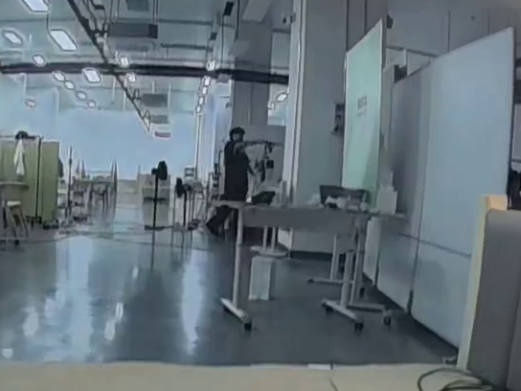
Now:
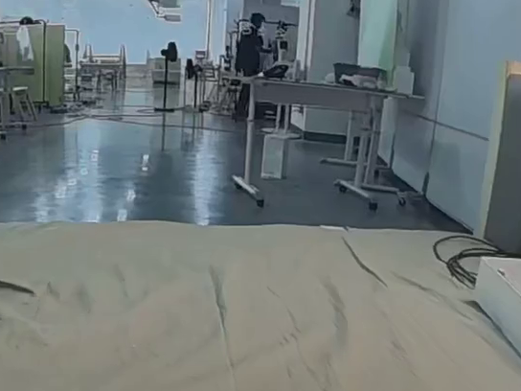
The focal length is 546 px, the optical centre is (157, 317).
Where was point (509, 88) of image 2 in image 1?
[488, 223]
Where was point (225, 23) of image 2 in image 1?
[214, 141]
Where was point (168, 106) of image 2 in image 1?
[157, 224]
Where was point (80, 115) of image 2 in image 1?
[72, 231]
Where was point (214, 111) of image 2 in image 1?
[202, 230]
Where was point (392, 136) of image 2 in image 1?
[376, 254]
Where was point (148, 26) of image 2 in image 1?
[139, 142]
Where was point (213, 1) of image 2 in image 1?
[202, 119]
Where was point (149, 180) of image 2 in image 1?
[138, 300]
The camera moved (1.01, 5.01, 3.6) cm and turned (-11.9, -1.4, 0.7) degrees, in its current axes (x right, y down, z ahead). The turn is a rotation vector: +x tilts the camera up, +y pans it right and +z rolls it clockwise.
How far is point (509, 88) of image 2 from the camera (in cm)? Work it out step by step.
Same point in image 1: (488, 223)
Lens distortion: too large to triangulate
Depth by eye ≈ 88.0 cm
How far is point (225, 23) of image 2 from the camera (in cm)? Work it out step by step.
Same point in image 1: (214, 141)
Lens distortion: too large to triangulate
Depth by eye ≈ 606.2 cm
